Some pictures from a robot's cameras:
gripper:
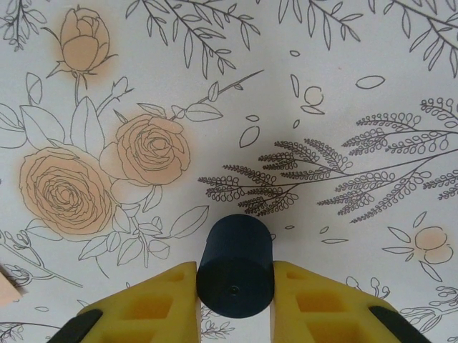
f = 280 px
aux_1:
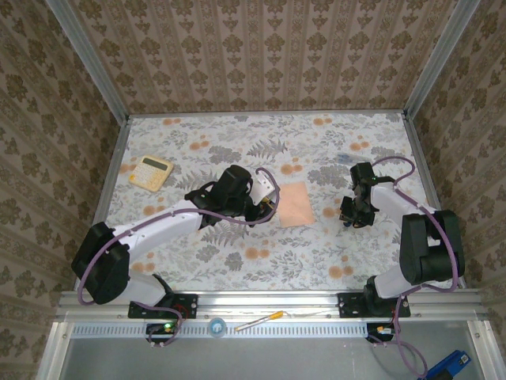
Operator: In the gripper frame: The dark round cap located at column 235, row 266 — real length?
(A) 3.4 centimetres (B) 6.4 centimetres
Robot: (A)
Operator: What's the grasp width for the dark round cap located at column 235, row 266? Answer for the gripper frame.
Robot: 2.2 centimetres
